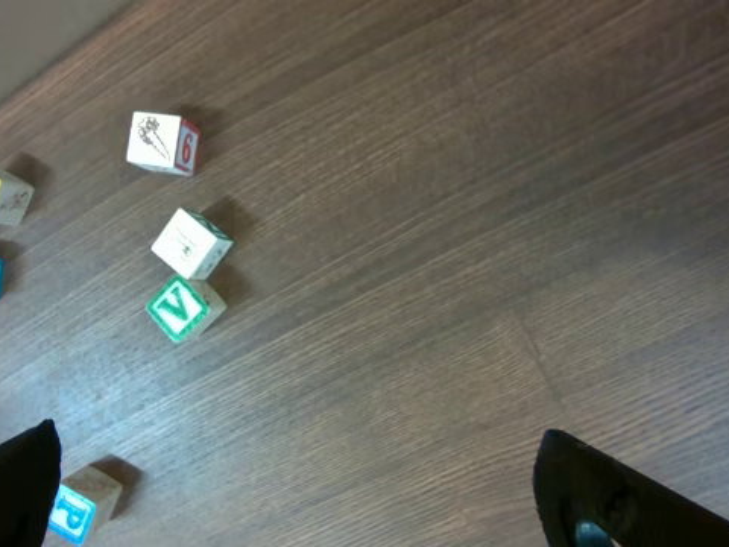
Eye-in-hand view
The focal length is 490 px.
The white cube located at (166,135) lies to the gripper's left.
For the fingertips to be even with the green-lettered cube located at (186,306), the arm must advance 0.17 m.
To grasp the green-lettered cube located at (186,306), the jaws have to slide left.
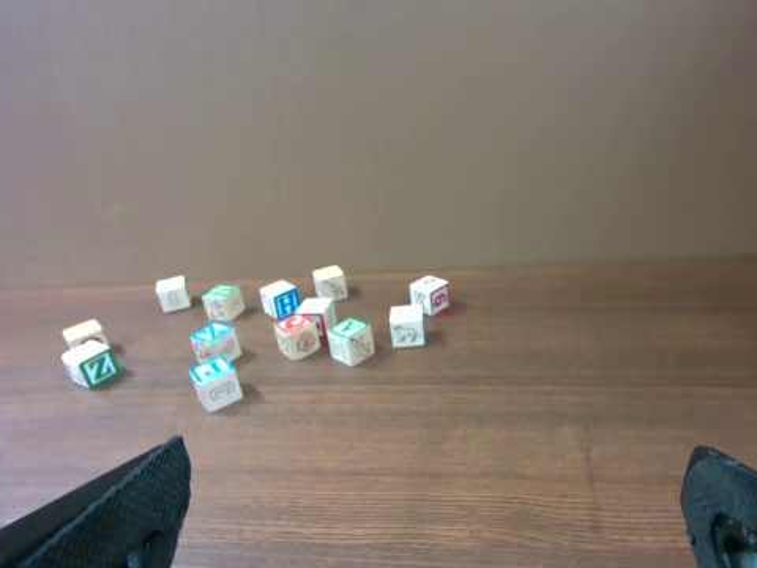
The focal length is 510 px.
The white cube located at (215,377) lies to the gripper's left.
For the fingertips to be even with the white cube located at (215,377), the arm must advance 0.27 m.
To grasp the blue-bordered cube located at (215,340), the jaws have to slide left.
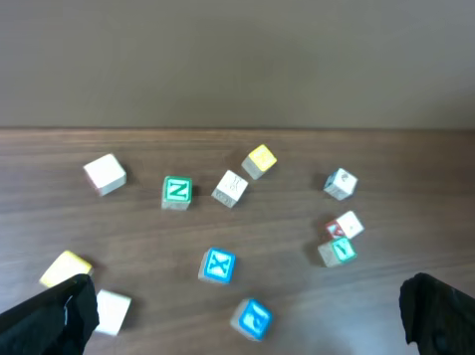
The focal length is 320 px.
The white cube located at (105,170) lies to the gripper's left.
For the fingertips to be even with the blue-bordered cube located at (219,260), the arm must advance 0.20 m.
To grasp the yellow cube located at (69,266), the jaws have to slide left.
